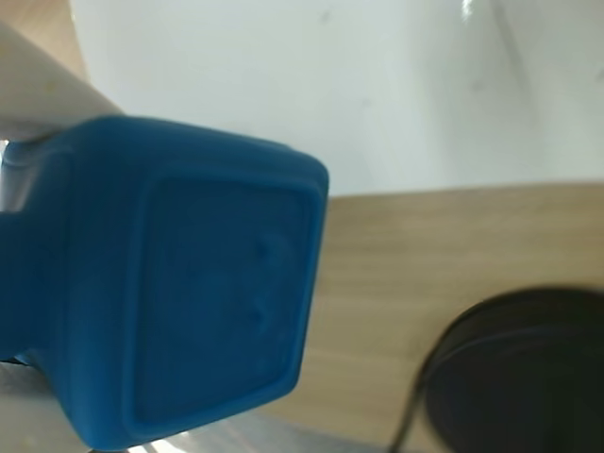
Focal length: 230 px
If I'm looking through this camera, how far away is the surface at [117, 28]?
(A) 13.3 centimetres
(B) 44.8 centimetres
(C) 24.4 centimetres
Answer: C
